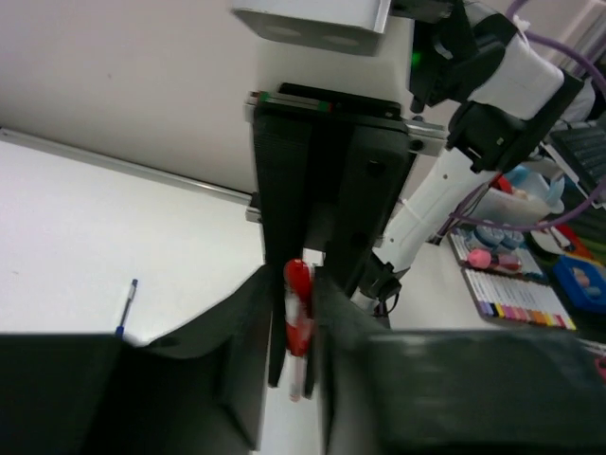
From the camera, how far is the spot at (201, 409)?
~5.5 cm
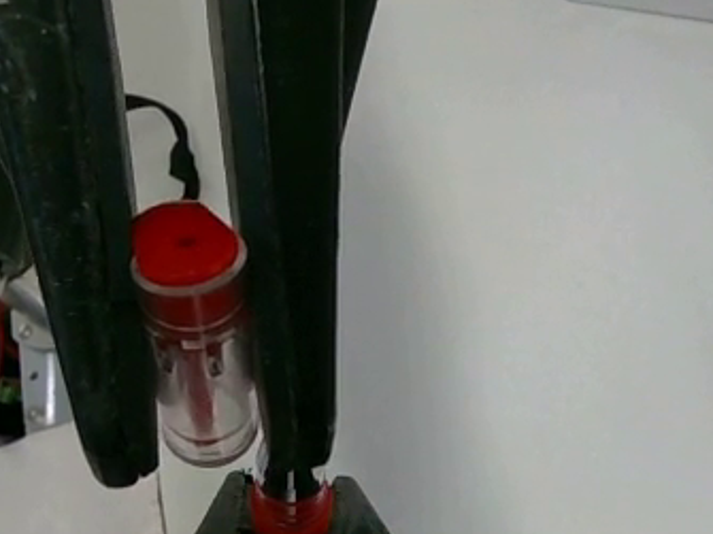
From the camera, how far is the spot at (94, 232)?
~6.7 cm
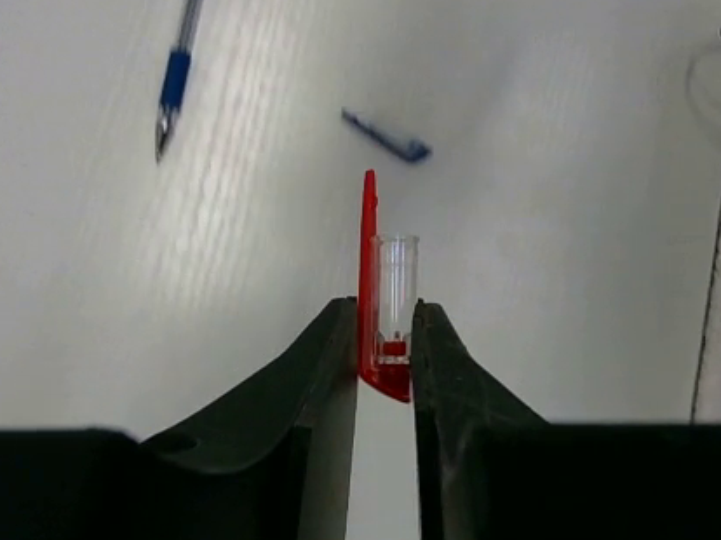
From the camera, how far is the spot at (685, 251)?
~38.8 cm
